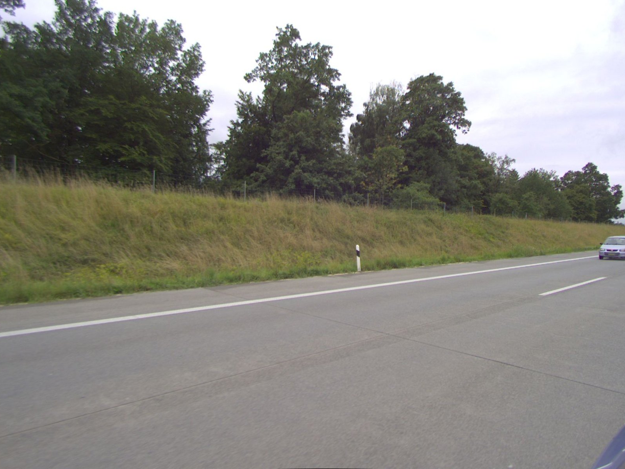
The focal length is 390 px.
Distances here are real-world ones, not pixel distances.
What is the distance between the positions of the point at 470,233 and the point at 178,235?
2508 centimetres

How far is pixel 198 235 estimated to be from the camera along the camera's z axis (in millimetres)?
16941

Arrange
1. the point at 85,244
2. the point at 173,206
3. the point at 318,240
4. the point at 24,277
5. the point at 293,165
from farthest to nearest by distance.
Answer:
the point at 293,165, the point at 318,240, the point at 173,206, the point at 85,244, the point at 24,277

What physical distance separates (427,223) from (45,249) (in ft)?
79.1

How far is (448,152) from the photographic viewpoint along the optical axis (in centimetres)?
4695

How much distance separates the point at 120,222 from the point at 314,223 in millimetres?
9999

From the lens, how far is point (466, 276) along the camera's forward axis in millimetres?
13335

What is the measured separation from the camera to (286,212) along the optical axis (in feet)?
72.7

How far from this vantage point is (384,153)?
36.0 meters

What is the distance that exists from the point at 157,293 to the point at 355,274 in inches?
269

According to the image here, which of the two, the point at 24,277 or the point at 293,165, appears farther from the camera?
the point at 293,165

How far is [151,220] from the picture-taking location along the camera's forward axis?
16359 millimetres

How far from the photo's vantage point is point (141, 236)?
1568 cm

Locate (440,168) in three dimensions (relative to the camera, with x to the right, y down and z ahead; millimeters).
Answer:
(15434, -7608, 45885)

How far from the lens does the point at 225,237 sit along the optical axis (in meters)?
17.5

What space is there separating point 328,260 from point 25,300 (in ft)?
40.9

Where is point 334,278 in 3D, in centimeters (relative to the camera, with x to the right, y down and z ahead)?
(73, 139, 1285)

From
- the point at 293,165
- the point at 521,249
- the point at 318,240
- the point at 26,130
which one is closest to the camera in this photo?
the point at 318,240

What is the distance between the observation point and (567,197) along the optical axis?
7768cm

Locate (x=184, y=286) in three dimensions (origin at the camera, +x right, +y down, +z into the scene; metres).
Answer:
(-3.47, 1.36, 10.78)

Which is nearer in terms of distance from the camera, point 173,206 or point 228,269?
point 228,269

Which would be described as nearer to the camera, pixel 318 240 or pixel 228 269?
pixel 228 269

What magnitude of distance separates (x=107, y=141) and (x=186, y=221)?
24889mm
